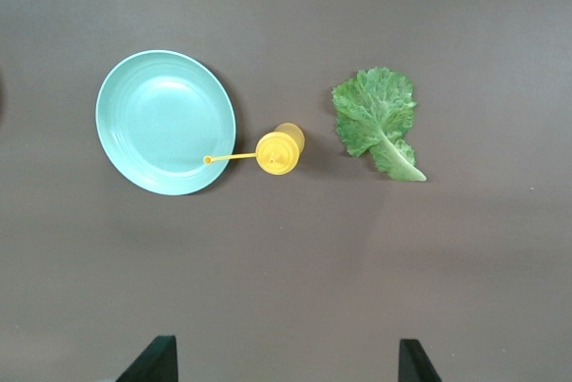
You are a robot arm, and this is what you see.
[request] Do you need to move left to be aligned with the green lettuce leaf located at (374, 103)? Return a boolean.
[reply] false
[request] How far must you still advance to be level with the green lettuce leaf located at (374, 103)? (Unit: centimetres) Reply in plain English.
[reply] The remaining forward travel before the fingers are even with the green lettuce leaf located at (374, 103) is 37 centimetres.
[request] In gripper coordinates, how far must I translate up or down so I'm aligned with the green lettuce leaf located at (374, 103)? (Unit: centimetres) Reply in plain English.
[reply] The gripper's vertical error to the green lettuce leaf located at (374, 103), expressed in its own frame, is 16 centimetres up.
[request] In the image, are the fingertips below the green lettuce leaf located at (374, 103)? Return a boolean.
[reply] True.
